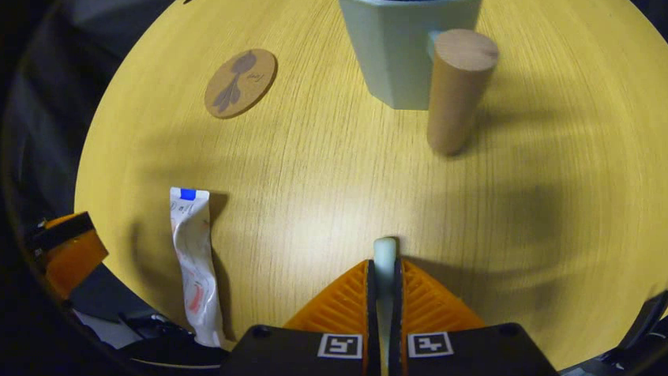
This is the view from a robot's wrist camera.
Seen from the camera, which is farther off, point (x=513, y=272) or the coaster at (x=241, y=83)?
The coaster at (x=241, y=83).

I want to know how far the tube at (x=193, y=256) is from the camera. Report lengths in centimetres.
Estimated at 16.6 centimetres.

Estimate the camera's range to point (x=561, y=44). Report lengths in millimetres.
Point (x=561, y=44) sits about 126 millimetres away.

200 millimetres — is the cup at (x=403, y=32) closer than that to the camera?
yep

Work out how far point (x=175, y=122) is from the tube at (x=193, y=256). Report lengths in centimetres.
Looks like 16.1 centimetres.

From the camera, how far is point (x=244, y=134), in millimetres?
That's 197 millimetres.

